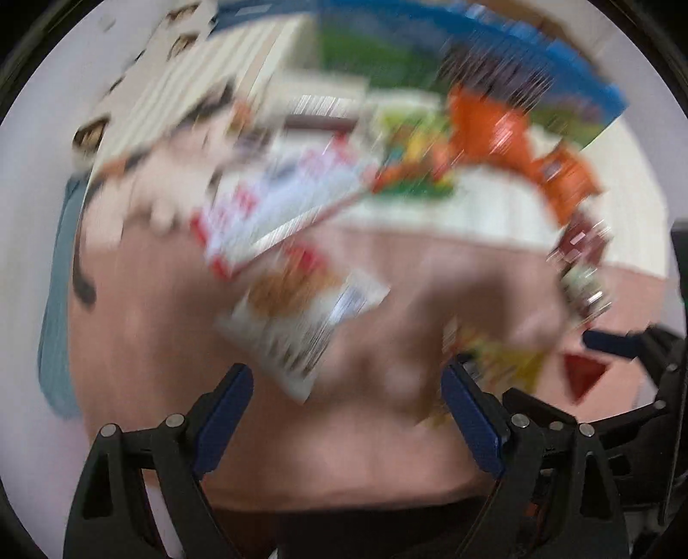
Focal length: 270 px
What depth would a depth sensor at the camera report for the surface at [528, 216] in centimeters? Number only.
Answer:
20
depth from camera for the surface at [451, 274]
Report lengths in centimeters. Number only.
Answer:
19
How far away from the viewer does the surface at [330, 228] sit in centimeters? Number only.
Answer:
19
What is the distance between the camera and the surface at [348, 185] in centimeters? Number only.
Answer:
19
What's the camera's distance to the surface at [345, 421] in centimeters? Number only.
Answer:
17
